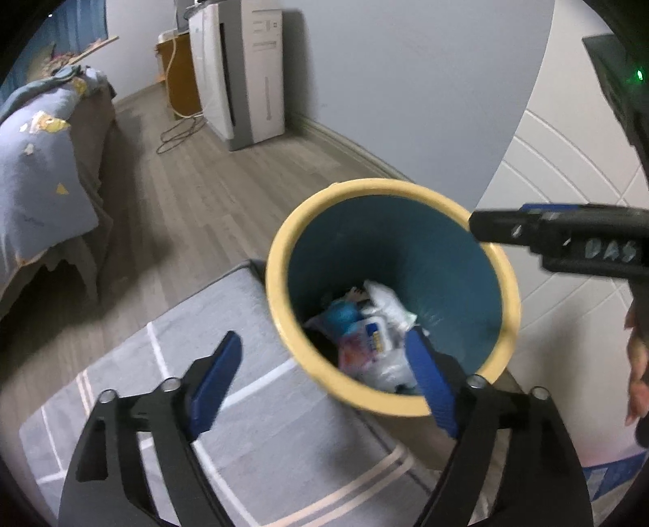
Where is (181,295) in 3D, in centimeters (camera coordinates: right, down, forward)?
(-31.2, 6.0, 47.6)

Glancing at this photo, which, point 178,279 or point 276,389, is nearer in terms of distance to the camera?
point 276,389

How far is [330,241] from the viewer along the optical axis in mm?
304

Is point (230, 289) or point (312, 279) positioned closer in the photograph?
point (230, 289)

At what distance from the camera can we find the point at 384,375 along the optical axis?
0.982ft

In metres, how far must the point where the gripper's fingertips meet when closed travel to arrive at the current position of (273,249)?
0.114

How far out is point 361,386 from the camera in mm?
159

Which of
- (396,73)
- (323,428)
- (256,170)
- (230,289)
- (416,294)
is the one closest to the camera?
(323,428)

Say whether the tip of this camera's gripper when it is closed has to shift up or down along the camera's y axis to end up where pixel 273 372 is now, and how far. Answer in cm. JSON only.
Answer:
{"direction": "down", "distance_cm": 5.2}

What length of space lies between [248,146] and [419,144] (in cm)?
61.2

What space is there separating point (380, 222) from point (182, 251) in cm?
47.6

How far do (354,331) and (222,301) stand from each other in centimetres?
20.5

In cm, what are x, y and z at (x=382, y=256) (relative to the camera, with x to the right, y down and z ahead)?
(8.9, -1.8, 37.9)

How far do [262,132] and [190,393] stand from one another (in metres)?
0.938

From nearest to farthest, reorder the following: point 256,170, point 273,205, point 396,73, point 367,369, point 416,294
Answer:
1. point 367,369
2. point 416,294
3. point 396,73
4. point 273,205
5. point 256,170

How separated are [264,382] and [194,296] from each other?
111 millimetres

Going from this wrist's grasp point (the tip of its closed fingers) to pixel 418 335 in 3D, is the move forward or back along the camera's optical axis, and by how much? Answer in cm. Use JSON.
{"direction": "back", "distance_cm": 2.8}

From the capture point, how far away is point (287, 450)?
0.516ft

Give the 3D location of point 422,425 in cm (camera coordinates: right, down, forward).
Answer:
(17.4, 28.2, 35.7)

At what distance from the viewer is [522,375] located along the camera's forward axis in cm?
36.3

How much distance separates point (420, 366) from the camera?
0.093m

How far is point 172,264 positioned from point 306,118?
67.4 centimetres

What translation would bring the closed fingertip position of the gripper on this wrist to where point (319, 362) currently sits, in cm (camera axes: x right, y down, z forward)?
(-0.4, 3.2, 3.7)

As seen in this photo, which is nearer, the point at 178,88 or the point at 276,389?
the point at 276,389

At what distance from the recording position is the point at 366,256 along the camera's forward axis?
0.375 metres

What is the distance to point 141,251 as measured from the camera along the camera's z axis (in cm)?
53.4

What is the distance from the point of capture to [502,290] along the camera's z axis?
220 millimetres
